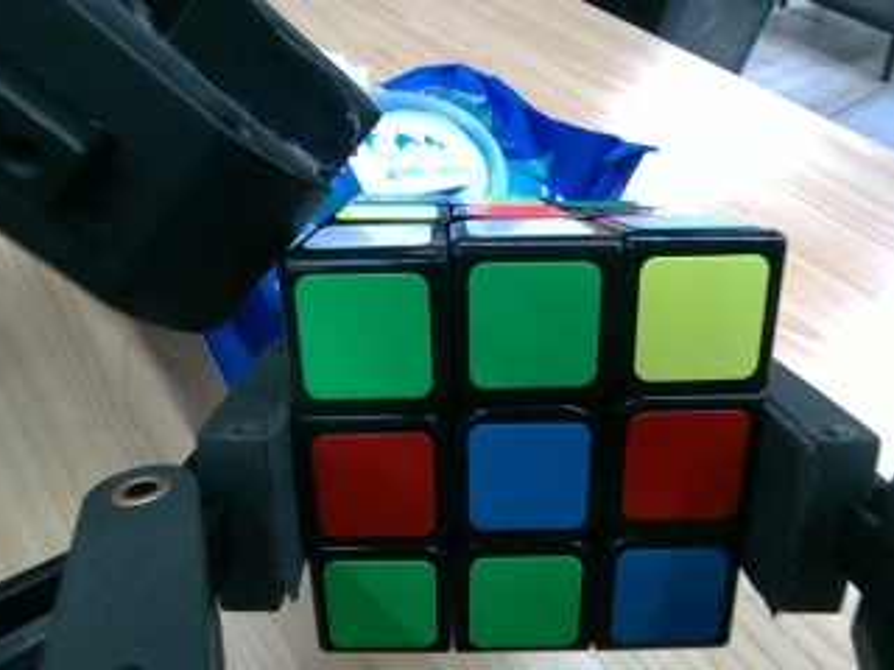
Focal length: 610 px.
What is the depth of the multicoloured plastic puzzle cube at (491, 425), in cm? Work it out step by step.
Actual span ≈ 5.8 cm
Opposite edges: (294, 425), (758, 425)
Span in the image = 758 - 294 = 464 px
Depth = focal length · actual span / span in the image = 610 · 5.8 / 464 = 7.6 cm
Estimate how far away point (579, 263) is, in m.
0.069
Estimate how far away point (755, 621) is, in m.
0.165
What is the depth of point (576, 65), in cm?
42.6
